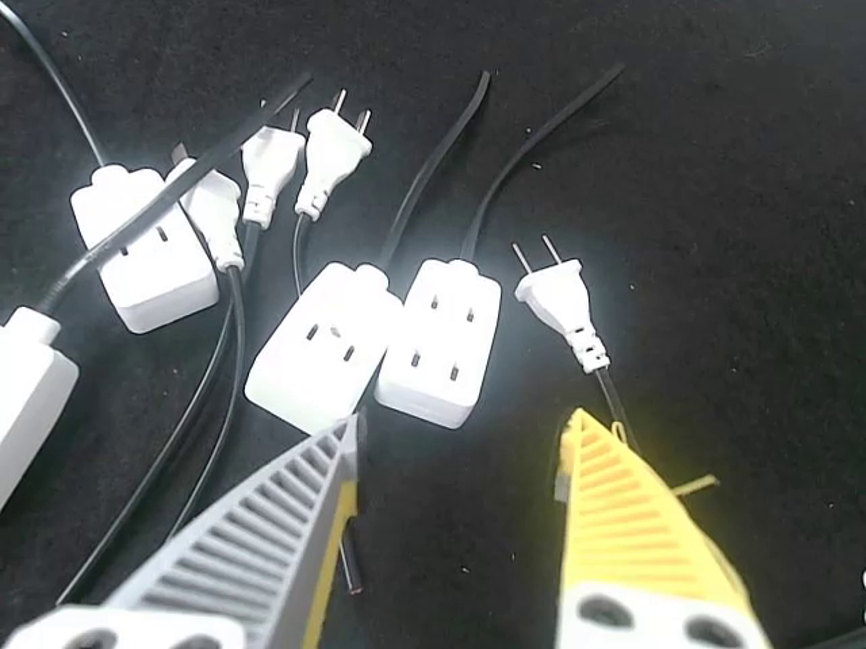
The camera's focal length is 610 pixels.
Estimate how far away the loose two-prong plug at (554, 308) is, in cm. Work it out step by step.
Physical size ≈ 1.9 cm
Edges: (534, 314), (589, 298)
Size in the image = sqrt((589 - 534)^2 + (314 - 298)^2) = 57 px
Distance from the camera = focal length * physical size / size in the image = 610 * 1.9 / 57 = 20.3 cm
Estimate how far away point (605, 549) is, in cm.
9.2
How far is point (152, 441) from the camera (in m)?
0.182
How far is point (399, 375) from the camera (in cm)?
17.8
